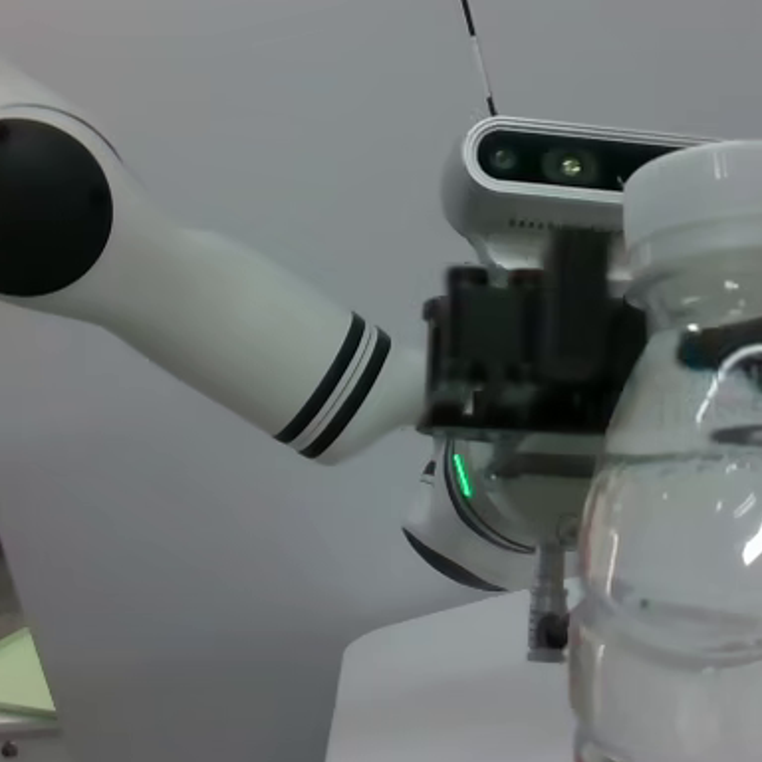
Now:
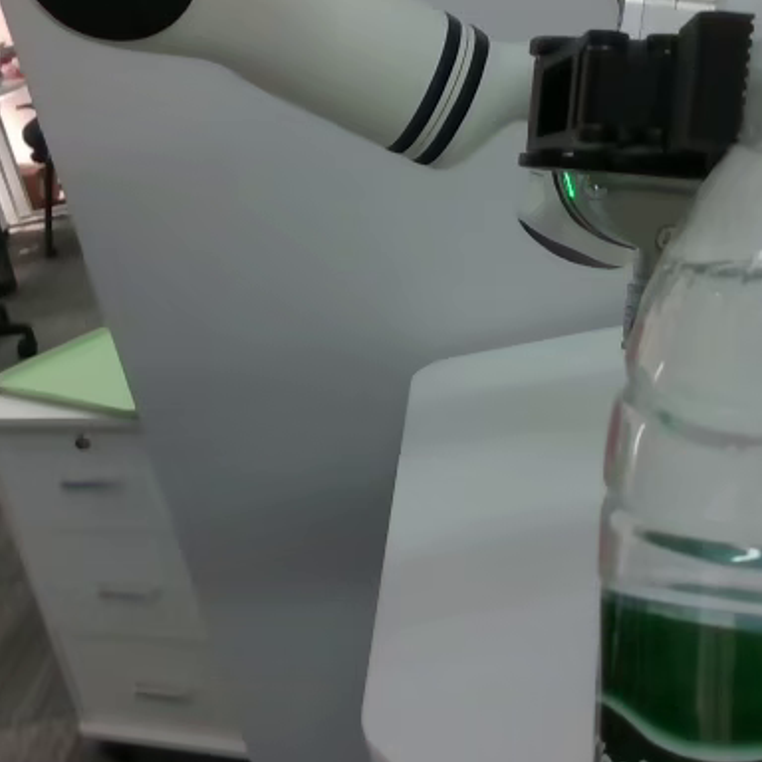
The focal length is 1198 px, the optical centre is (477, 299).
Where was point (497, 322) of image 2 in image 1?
[429, 584]
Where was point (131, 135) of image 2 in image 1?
[50, 417]
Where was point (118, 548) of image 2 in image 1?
out of view
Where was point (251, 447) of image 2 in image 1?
[175, 740]
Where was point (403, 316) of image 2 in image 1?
[332, 584]
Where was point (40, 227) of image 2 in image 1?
out of view
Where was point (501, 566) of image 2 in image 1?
out of view
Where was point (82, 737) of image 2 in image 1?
out of view
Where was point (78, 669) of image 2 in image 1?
out of view
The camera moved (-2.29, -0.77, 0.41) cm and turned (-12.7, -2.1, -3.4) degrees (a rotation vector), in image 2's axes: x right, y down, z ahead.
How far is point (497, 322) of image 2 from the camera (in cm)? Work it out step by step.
Match in image 1: (429, 584)
Lens distortion: small
Without the rotation = (429, 584) rotated by (12.7, 2.1, 3.4) degrees = (465, 311)
Parallax in x = 465 − 497 = -32 px
Pixels from centre = 465 − 477 = -12 px
Depth = (focal length × move right − pixels from centre × move ahead) / parallax = (1198 × (-2.29) − (-12) × 0.41) / (-32) = (-2743.42 − (-4.92)) / (-32) = -2738.5 / (-32) = 85.6 cm
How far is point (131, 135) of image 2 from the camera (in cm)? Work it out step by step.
Match in image 1: (50, 417)
Lens distortion: small
Without the rotation = (50, 417) rotated by (12.7, 2.1, 3.4) degrees = (99, 126)
Parallax in x = 99 − 131 = -32 px
Pixels from centre = 99 − 477 = -378 px
Depth = (focal length × move right − pixels from centre × move ahead) / parallax = (1198 × (-2.29) − (-378) × 0.41) / (-32) = (-2743.42 − (-154.98)) / (-32) = -2588.44 / (-32) = 80.9 cm
